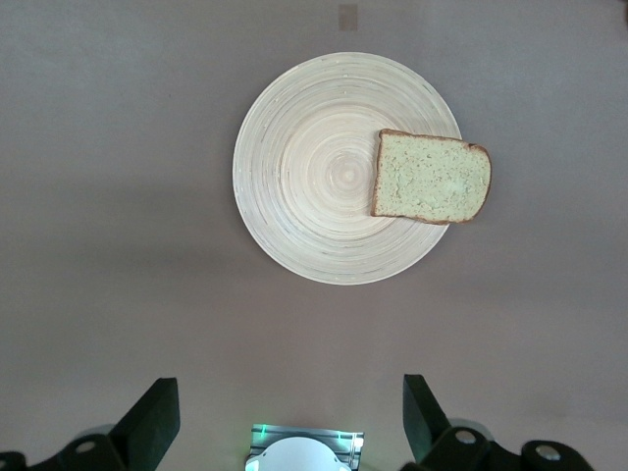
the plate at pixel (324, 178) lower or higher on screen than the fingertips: higher
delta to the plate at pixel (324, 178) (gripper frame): 20 millimeters to the right, then 115 millimeters up, then 374 millimeters forward
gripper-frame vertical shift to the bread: 110 millimeters up
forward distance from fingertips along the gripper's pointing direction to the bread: 332 millimeters
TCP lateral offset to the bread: 153 millimeters to the right
